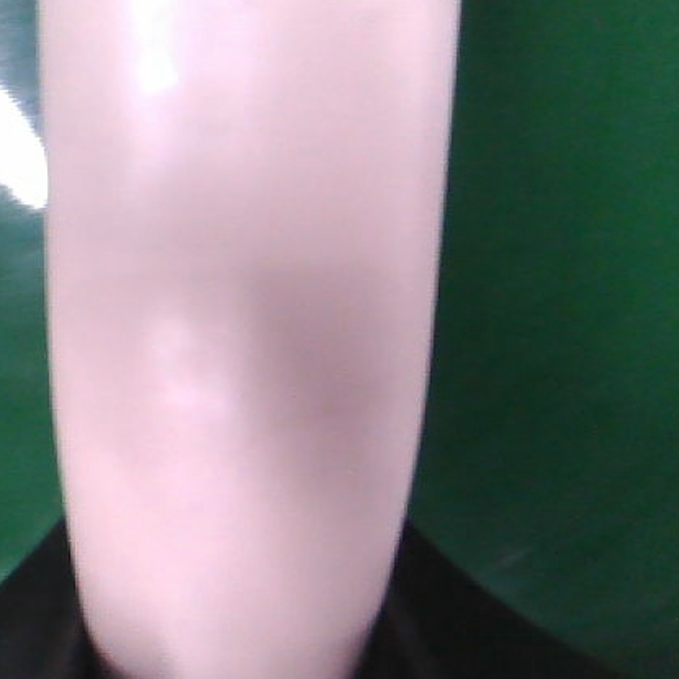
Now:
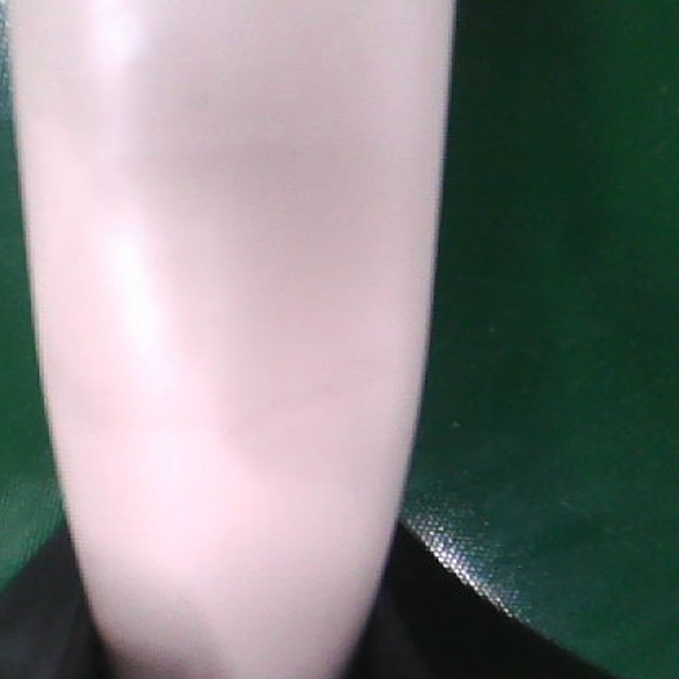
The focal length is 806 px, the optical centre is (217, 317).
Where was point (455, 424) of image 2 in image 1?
[515, 349]
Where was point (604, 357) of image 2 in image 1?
[608, 291]
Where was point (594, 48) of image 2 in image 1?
[582, 95]
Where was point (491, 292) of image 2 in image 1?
[533, 252]
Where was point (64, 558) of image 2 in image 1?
on the gripper
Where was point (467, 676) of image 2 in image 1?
on the gripper
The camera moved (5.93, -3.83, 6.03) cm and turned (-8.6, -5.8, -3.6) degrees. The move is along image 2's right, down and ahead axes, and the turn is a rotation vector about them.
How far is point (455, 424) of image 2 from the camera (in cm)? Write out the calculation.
In image 1: (515, 349)
Lens distortion: small
Without the rotation = (515, 349) rotated by (8.6, 5.8, 3.6) degrees = (614, 249)
Shift in y = 249 - 424 = -175 px
Pixels from centre = 249 - 317 = -68 px
Depth = (focal length · move down - pixels from centre · move ahead) / shift = (806 · (-3.83) - (-68) · 6.03) / (-175) = (-3086.98 - (-410.04)) / (-175) = -2676.94 / (-175) = 15.3 cm
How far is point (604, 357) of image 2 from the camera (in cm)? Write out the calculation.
In image 1: (608, 291)
Lens distortion: small
Without the rotation = (608, 291) rotated by (8.6, 5.8, 3.6) degrees = (726, 193)
Shift in y = 193 - 357 = -164 px
Pixels from centre = 193 - 317 = -124 px
Depth = (focal length · move down - pixels from centre · move ahead) / shift = (806 · (-3.83) - (-124) · 6.03) / (-164) = (-3086.98 - (-747.72)) / (-164) = -2339.26 / (-164) = 14.3 cm
